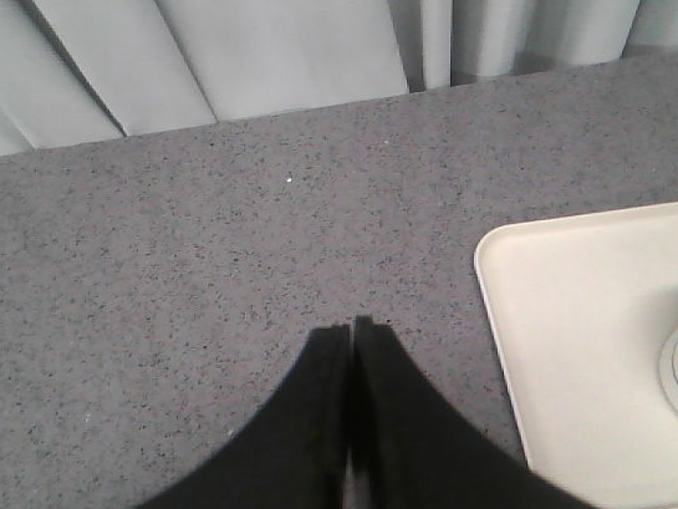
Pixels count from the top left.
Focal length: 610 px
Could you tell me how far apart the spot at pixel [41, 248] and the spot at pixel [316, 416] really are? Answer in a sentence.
The vector from the spot at pixel [41, 248] to the spot at pixel [316, 416] has a length of 52.5 cm.

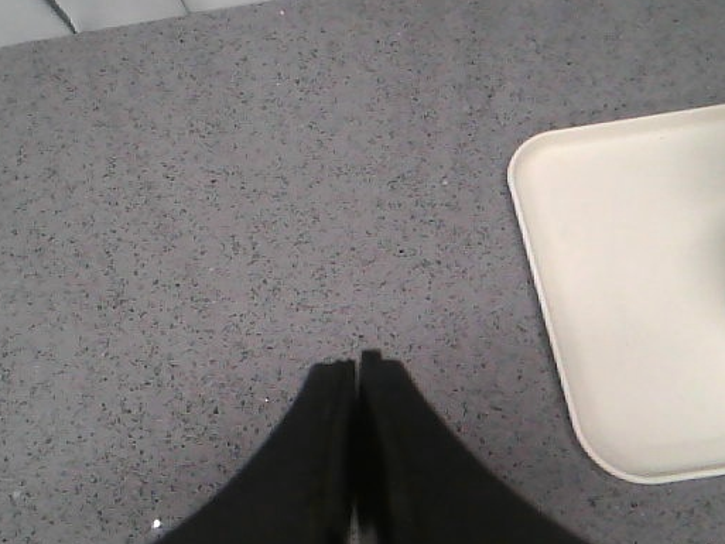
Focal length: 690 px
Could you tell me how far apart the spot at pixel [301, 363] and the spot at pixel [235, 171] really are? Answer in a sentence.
The vector from the spot at pixel [301, 363] to the spot at pixel [235, 171] has a length of 14.8 cm.

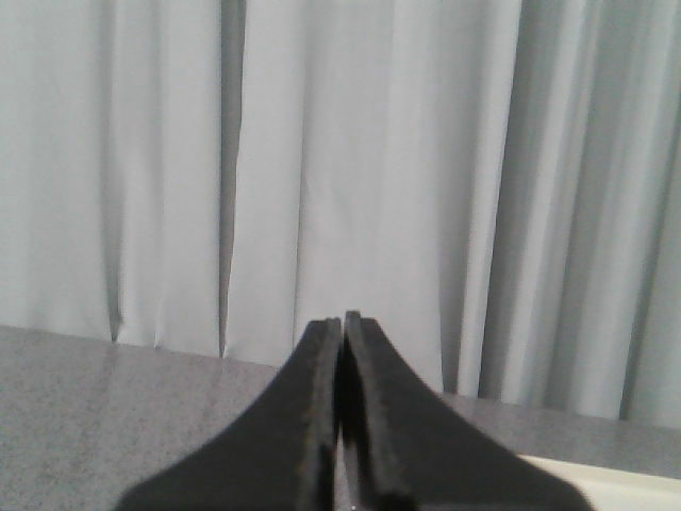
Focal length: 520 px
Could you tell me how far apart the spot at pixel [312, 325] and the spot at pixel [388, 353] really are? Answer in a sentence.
The vector from the spot at pixel [312, 325] to the spot at pixel [388, 353] has a length of 2.4 cm.

